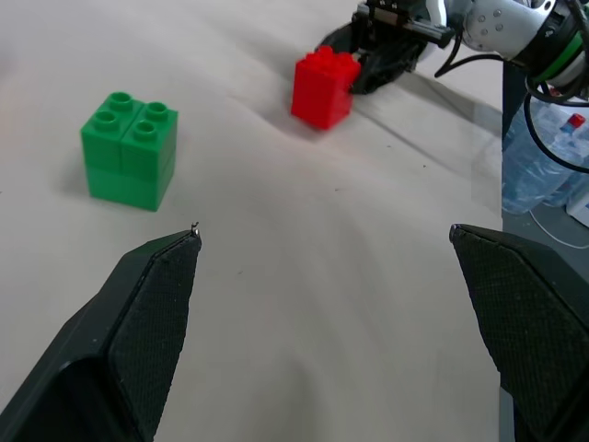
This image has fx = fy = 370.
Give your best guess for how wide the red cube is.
approx. 4.2cm

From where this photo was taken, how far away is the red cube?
approx. 23.8cm

